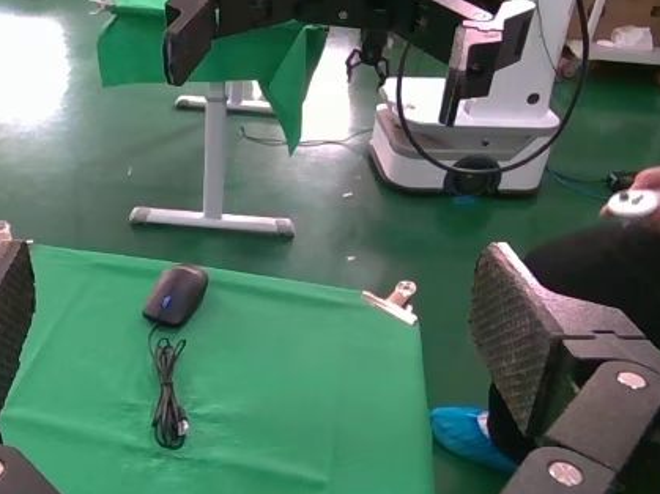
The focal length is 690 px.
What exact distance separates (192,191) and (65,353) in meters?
1.808

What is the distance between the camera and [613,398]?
0.355 feet

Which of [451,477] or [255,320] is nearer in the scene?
[255,320]

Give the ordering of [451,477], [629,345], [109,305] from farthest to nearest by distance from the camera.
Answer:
[451,477] > [109,305] > [629,345]

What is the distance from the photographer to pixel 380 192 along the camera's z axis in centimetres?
261.0

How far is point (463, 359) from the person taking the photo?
76.08 inches

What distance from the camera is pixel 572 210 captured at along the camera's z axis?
105.03 inches

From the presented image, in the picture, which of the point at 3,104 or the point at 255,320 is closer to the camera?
the point at 255,320

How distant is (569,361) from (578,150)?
315.2 centimetres

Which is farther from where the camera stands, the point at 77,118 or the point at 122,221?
the point at 77,118

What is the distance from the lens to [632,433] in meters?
0.101

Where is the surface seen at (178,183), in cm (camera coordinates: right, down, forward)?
(-57.8, -24.3, 254.4)

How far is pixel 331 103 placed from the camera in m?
3.249

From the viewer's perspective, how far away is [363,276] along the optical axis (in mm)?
2183

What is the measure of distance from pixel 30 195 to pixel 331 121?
135.5cm

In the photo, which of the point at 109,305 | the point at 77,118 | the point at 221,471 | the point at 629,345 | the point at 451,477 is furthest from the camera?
the point at 77,118

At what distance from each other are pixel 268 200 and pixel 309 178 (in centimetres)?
23.9

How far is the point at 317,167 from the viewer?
2.720 meters

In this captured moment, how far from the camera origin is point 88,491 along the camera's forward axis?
61.7cm

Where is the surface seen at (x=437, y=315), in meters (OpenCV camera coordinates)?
(0.296, 0.196, 2.068)

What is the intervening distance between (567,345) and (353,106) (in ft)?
10.420

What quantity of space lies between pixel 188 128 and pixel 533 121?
4.515 feet

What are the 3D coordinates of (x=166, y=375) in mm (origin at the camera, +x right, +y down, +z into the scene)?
(-181, 141, 737)
